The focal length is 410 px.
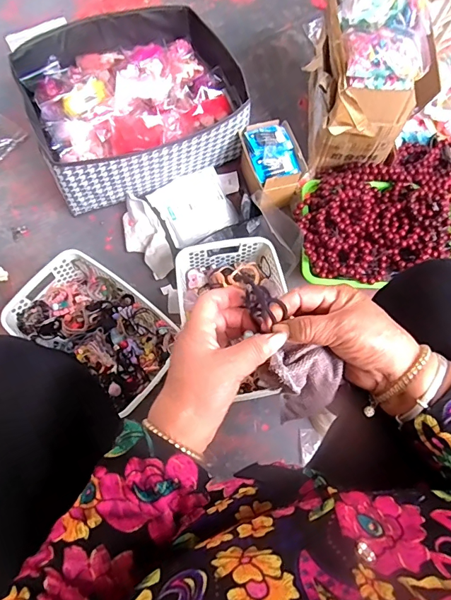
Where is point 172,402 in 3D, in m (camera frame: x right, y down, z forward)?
(-0.038, 0.073, 0.295)

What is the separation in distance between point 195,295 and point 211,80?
0.481m

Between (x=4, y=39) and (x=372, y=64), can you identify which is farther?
(x=4, y=39)

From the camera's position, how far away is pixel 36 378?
0.394 m

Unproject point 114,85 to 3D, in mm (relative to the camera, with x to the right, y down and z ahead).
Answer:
(-233, -451, 865)

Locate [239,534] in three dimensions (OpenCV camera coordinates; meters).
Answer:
(0.009, 0.147, 0.260)

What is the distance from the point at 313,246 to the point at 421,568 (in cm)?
64.2

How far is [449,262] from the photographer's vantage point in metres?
0.383

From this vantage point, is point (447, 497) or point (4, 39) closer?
point (447, 497)

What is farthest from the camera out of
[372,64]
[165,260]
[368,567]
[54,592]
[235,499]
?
[165,260]

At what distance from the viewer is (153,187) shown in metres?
0.905

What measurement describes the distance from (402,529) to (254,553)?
87 mm

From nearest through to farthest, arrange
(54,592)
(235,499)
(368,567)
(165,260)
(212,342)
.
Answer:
(368,567)
(54,592)
(212,342)
(235,499)
(165,260)

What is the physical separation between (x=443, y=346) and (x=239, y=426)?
49.0cm

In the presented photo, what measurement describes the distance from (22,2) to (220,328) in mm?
1318

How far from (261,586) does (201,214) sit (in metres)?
0.765

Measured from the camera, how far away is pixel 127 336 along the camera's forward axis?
2.449ft

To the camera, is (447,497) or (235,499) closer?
(447,497)

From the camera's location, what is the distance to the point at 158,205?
35.35 inches

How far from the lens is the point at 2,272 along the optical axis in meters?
0.856

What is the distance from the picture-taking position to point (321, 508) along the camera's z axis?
0.260m

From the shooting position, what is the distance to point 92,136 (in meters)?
0.820

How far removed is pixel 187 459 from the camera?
0.283 metres
